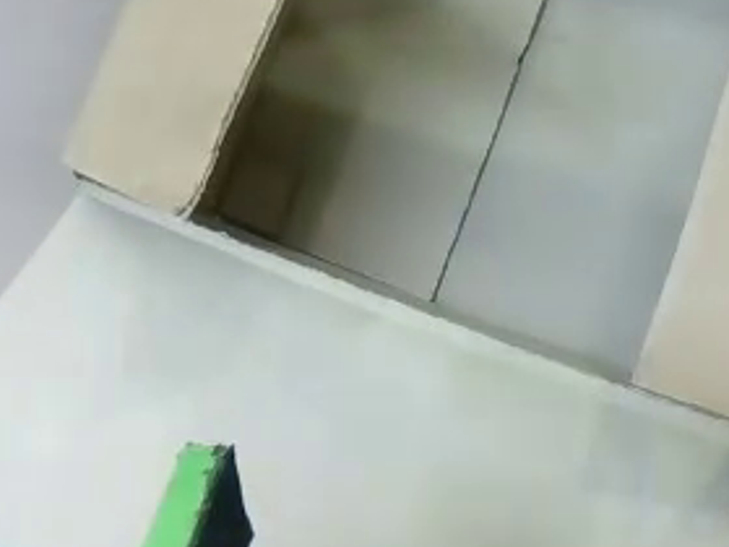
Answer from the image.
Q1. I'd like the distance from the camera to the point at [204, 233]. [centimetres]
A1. 32.2

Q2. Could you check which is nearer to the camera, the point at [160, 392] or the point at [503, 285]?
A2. point at [160, 392]

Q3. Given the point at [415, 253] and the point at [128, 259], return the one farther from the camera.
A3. point at [415, 253]

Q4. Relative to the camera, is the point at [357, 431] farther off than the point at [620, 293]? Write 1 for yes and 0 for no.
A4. 0

